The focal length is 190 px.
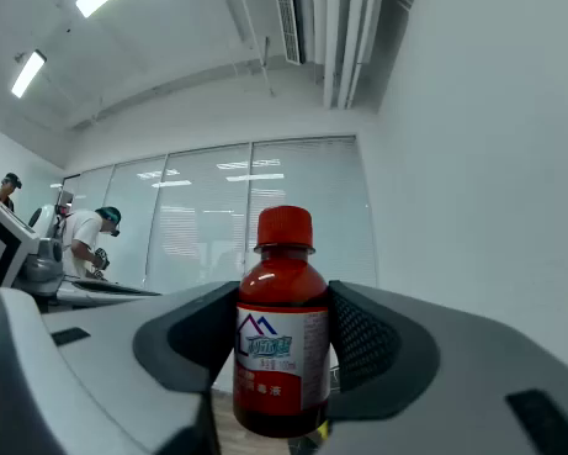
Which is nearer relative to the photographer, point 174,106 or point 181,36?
point 181,36

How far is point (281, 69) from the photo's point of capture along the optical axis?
6.480ft

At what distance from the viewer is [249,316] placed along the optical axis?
83mm

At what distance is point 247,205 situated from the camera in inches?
67.96

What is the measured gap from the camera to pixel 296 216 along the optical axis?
3.67 inches

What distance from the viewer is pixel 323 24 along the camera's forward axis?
909mm

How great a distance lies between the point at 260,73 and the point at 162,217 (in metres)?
2.260

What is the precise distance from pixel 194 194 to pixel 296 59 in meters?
1.704

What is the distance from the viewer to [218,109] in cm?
197.8

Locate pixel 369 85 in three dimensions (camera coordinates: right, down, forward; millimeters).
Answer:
(1059, -1699, 1734)

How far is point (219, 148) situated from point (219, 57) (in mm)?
1246

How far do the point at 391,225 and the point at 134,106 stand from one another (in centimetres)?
421.3

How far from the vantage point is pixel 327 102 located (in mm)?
1710

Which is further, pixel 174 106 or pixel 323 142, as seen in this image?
pixel 174 106

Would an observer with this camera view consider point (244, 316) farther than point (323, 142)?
No

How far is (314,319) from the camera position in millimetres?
84

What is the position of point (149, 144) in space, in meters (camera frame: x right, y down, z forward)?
(-1.862, -1.053, 2.062)

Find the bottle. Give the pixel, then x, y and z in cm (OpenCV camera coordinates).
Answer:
(279, 328), at (-0.2, 4.5, 7.9)
